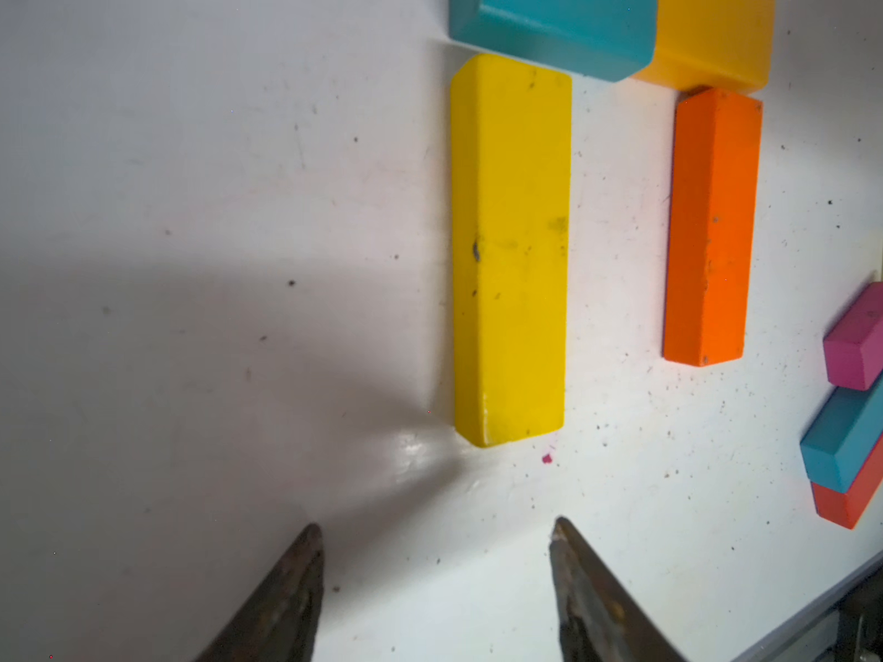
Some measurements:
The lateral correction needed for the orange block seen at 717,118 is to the right.
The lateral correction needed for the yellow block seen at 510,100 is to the right.
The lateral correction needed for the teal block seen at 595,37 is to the right.
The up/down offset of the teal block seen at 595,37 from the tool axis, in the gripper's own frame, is 11cm up.
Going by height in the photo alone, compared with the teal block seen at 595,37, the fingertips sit lower.
